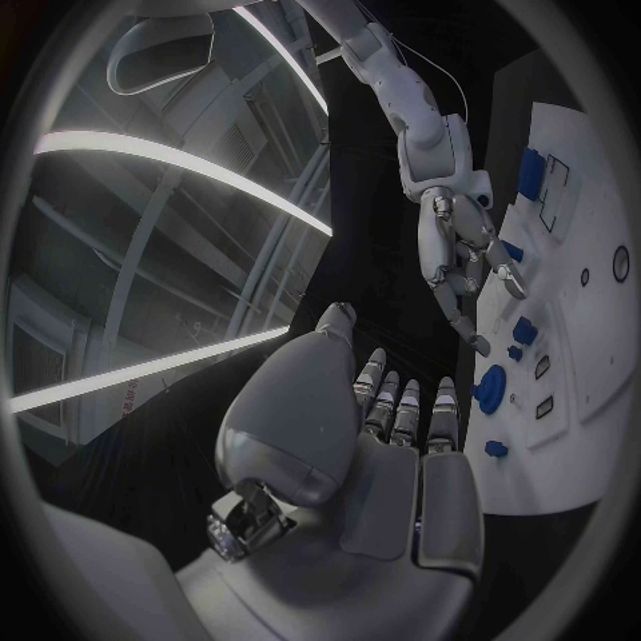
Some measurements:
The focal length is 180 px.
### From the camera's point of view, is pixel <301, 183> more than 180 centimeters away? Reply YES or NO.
YES

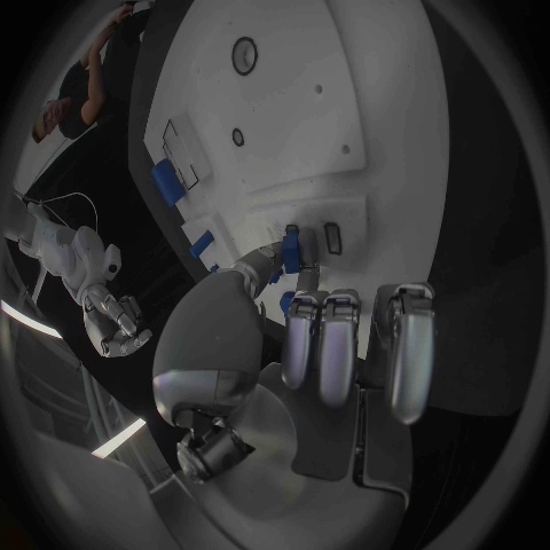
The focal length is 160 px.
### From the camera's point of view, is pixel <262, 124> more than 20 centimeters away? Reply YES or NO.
NO

